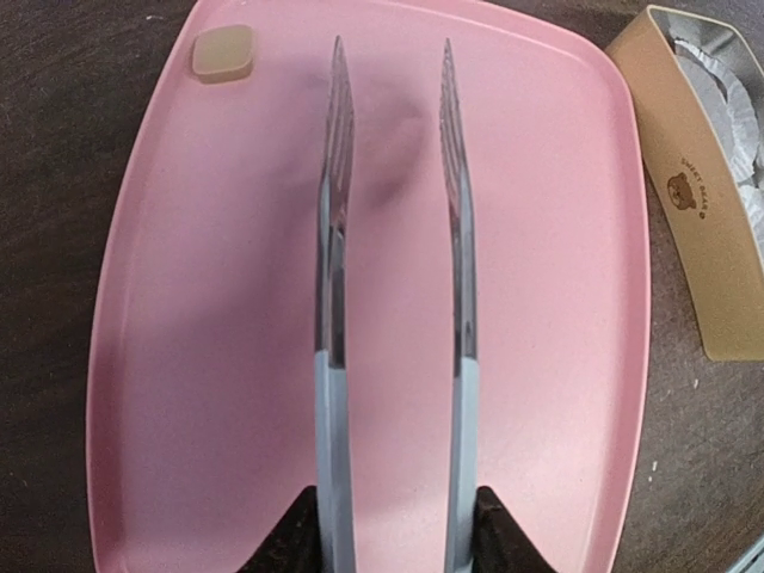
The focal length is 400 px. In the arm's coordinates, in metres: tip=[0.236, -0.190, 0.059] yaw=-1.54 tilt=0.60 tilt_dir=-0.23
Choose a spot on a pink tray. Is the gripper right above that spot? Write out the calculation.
Pink tray: pixel (199, 399)
Going straight down, the gripper lands at: (374, 462)
Gap right in the image ≈ -0.064 m
Gap up in the image ≈ 0.022 m
Image right, in the arm's axes = (cos(yaw), sin(yaw)) = (cos(-1.54), sin(-1.54)) = (0.031, -1.000)
Image up, in the arm's axes = (-sin(yaw), cos(yaw)) = (1.000, 0.031)
Move = gap right · image right + gap up · image up = -0.064 · (0.031, -1.000) + 0.022 · (1.000, 0.031) = (0.020, 0.065) m
Target = tip + move = (0.236, -0.190) + (0.020, 0.065) = (0.256, -0.125) m
Length of the move = √(0.020² + 0.065²) = 0.068 m
Lined up (within 0.02 m)? 0.068 ≥ 0.02, so no
